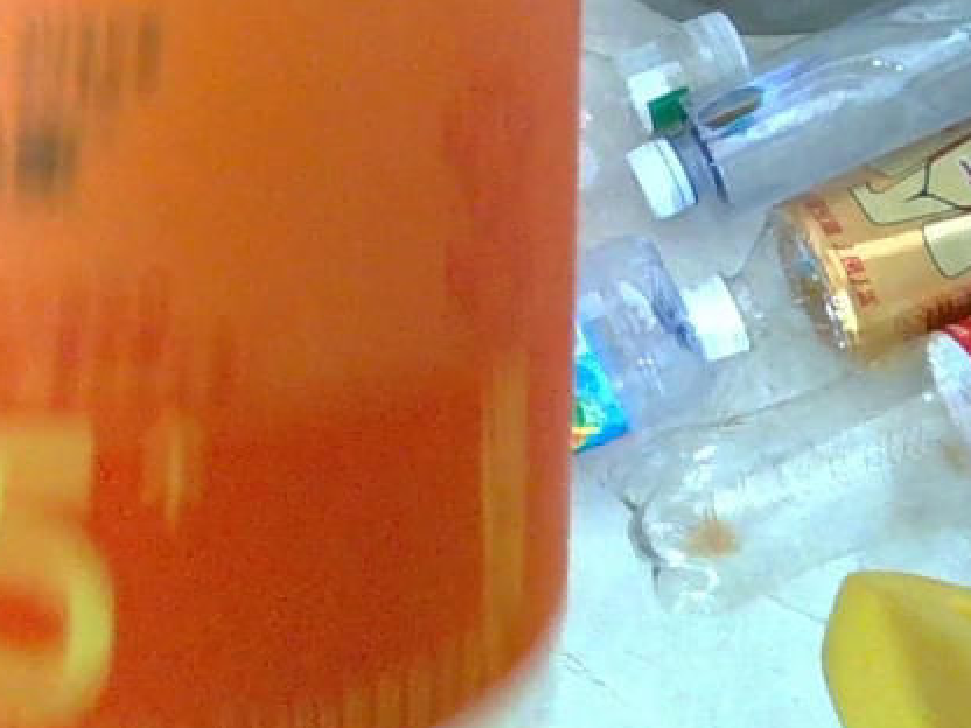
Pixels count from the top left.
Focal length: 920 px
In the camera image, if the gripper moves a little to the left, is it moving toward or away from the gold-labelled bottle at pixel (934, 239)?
away from
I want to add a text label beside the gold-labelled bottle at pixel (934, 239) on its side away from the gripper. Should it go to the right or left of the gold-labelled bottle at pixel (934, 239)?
right
